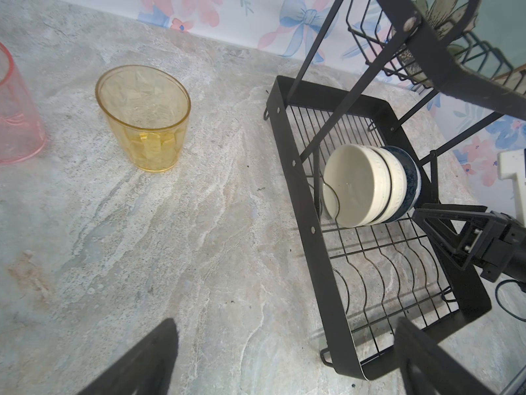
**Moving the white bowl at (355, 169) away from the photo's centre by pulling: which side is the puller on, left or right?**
Right.

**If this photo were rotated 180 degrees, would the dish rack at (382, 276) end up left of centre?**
Yes.

